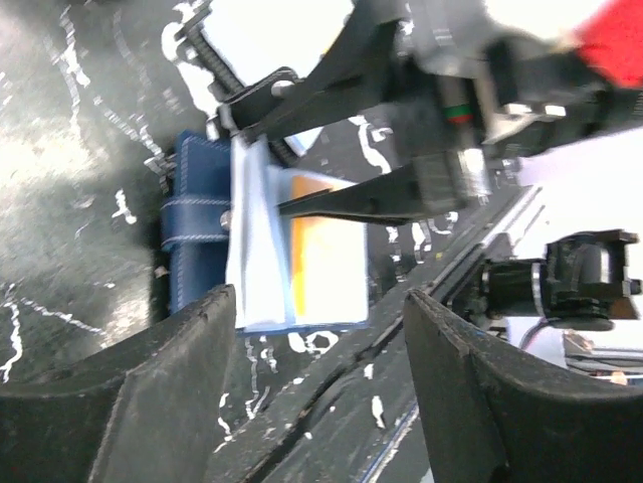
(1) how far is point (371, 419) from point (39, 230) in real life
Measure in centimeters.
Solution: about 25.3 cm
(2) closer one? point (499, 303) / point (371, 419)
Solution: point (371, 419)
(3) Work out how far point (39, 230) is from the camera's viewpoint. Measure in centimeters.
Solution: about 17.7 cm
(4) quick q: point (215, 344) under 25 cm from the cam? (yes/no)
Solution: yes
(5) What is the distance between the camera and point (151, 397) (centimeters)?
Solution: about 7.8 cm
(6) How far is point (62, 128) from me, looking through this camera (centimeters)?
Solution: about 18.8 cm
